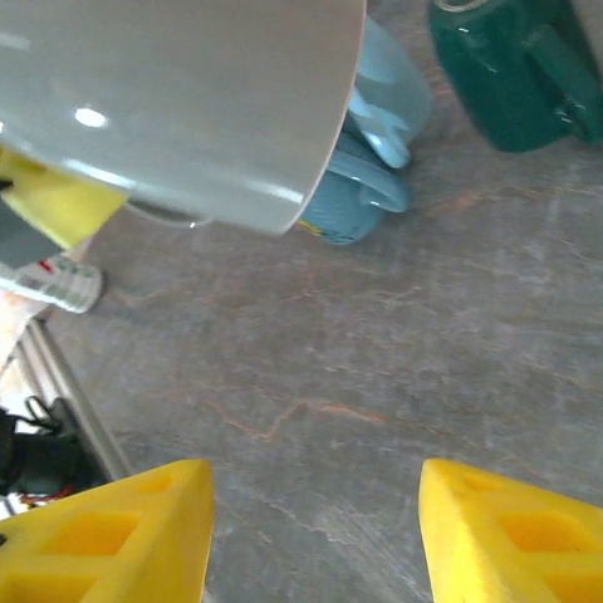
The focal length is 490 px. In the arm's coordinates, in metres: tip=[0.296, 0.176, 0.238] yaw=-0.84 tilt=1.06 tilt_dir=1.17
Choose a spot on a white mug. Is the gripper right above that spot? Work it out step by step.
White mug: at (202, 107)
Going straight down, the gripper lands at: (577, 515)
Gap right in the image ≈ -0.012 m
Gap up in the image ≈ 0.082 m
Image right, in the arm's axes = (cos(yaw), sin(yaw)) = (cos(-0.84), sin(-0.84)) = (0.667, -0.745)
Image up, in the arm's axes = (-sin(yaw), cos(yaw)) = (0.745, 0.667)
Move = gap right × image right + gap up × image up = -0.012 × (0.667, -0.745) + 0.082 × (0.745, 0.667) = (0.053, 0.064) m
Goal = tip + move = (0.296, 0.176) + (0.053, 0.064) = (0.349, 0.240) m
Length of the move = √(0.053² + 0.064²) = 0.083 m
Lined up (within 0.02 m)? 0.083 ≥ 0.02, so no
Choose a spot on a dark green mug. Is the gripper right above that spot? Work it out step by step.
Dark green mug: at (515, 57)
Going straight down, the gripper lands at: (577, 515)
Gap right in the image ≈ 0.037 m, after correcting for the viewing angle (in raw pixels, the point is left of the landing spot)
Gap up in the image ≈ 0.227 m
Image right, in the arm's axes = (cos(yaw), sin(yaw)) = (cos(-0.84), sin(-0.84)) = (0.667, -0.745)
Image up, in the arm's axes = (-sin(yaw), cos(yaw)) = (0.745, 0.667)
Move = gap right × image right + gap up × image up = 0.037 × (0.667, -0.745) + 0.227 × (0.745, 0.667) = (0.194, 0.124) m
Goal = tip + move = (0.296, 0.176) + (0.194, 0.124) = (0.490, 0.300) m
Length of the move = √(0.194² + 0.124²) = 0.230 m
Lined up (within 0.02 m)? 0.230 ≥ 0.02, so no
